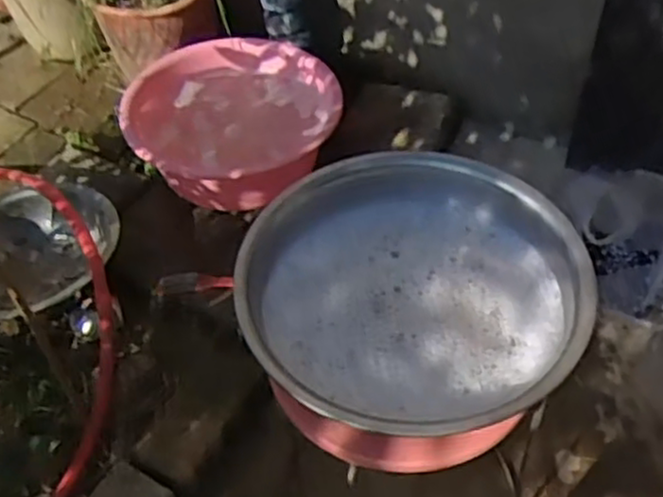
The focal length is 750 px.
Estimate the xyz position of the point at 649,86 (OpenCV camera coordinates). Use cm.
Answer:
(60.9, -31.1, 143.8)

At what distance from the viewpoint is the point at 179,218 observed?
60.83 inches

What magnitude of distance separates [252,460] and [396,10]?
0.99 meters

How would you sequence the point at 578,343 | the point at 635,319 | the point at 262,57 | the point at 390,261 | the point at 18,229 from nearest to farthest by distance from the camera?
the point at 578,343
the point at 390,261
the point at 635,319
the point at 18,229
the point at 262,57

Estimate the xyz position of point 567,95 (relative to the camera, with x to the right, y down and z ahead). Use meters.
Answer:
(0.483, -0.314, 1.539)

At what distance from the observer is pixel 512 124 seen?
1.60 meters

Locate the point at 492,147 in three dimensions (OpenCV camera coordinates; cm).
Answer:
(35.0, -21.9, 163.2)

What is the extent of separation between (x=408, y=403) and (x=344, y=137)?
3.090ft

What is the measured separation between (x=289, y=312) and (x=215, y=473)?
46.4 centimetres

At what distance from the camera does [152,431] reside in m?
1.13

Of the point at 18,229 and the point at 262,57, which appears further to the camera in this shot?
the point at 262,57

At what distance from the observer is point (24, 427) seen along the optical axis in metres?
1.18

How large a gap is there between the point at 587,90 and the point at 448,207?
0.69 metres

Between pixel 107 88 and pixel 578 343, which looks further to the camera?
pixel 107 88

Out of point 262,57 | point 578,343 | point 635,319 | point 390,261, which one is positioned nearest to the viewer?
point 578,343

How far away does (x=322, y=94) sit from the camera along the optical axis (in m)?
1.57

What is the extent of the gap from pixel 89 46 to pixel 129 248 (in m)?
0.58

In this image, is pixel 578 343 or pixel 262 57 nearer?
pixel 578 343

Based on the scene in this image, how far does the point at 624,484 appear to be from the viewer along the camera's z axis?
113.7 centimetres

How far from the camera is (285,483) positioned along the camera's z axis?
1.17 meters

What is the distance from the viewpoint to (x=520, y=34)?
4.768ft

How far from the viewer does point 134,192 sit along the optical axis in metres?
1.57

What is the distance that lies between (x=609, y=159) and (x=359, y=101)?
0.53 metres
